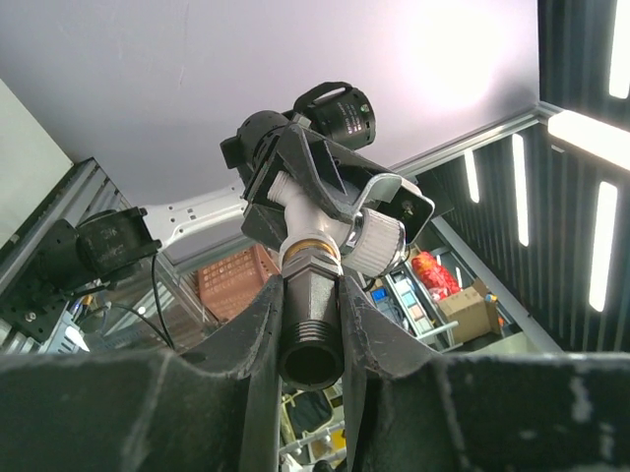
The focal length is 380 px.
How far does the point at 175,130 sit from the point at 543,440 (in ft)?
2.634

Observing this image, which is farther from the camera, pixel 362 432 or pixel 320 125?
pixel 320 125

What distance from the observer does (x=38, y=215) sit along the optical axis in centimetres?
54.9

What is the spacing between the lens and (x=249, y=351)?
0.078 metres

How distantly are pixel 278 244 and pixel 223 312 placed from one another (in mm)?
809

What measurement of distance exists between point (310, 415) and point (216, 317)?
3317 millimetres

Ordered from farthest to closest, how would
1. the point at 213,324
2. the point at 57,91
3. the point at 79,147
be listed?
the point at 213,324 → the point at 79,147 → the point at 57,91

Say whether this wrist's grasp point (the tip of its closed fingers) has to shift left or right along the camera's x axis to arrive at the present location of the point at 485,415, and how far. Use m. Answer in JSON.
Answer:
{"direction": "right", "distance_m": 0.016}

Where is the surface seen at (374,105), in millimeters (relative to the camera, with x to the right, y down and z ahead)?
(116, -270, 786)

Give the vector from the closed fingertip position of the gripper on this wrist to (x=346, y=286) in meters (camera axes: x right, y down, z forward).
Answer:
(0.011, -0.002, -0.022)

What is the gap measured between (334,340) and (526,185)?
375.3 centimetres

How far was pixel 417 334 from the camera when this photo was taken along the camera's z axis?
171.93 inches

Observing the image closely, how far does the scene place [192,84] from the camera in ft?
2.298

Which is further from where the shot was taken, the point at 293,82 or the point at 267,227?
the point at 293,82

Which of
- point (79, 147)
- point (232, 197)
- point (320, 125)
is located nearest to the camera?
point (320, 125)

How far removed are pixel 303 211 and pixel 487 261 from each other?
195.27 inches

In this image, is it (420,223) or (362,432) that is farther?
(420,223)

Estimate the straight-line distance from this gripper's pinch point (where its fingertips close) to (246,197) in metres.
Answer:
0.128

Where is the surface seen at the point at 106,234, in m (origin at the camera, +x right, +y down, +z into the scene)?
(-0.258, -0.003, 0.465)

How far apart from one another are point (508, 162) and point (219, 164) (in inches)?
132.54

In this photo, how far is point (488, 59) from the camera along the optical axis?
2.525ft

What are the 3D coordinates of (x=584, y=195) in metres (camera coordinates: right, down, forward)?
(1.931, -0.302, 2.749)

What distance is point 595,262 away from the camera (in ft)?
9.187

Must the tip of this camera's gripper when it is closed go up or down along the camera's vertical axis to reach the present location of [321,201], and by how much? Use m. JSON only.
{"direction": "up", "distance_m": 0.036}

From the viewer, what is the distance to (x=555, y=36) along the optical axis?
2.233 m

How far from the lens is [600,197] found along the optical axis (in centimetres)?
246.3

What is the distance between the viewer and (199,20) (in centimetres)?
64.6
